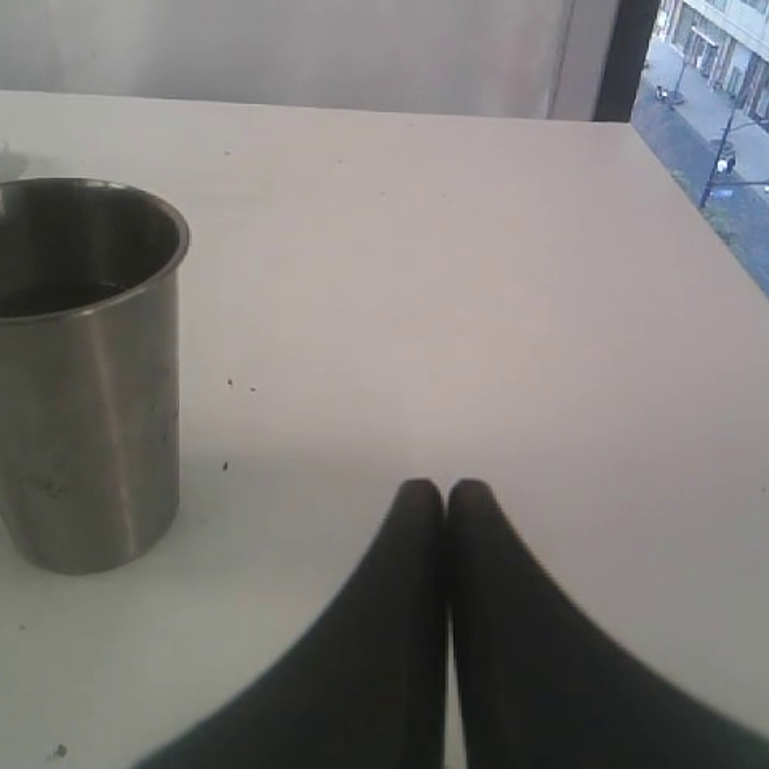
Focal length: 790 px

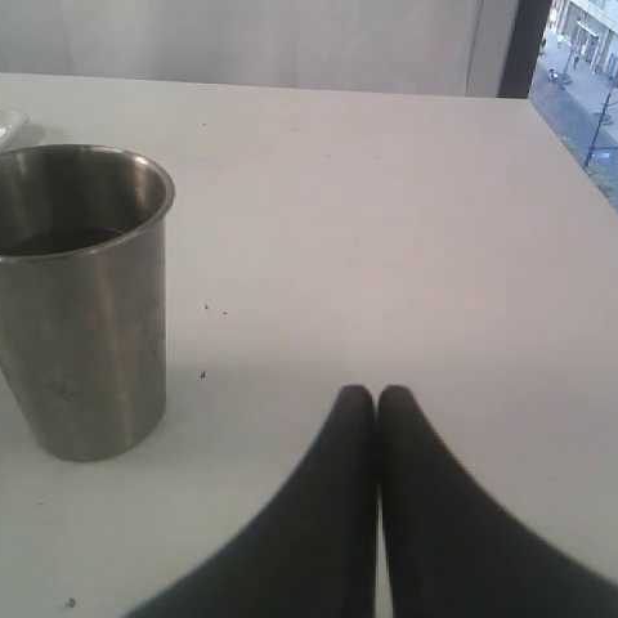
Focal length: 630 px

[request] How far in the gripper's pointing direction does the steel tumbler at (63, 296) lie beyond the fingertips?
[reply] Around 12.0 cm
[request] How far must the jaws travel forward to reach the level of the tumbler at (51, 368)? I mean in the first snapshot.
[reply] Around 12.0 cm
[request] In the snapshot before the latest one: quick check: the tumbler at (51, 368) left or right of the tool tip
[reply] Left
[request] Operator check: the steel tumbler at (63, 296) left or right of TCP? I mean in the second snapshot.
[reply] Left
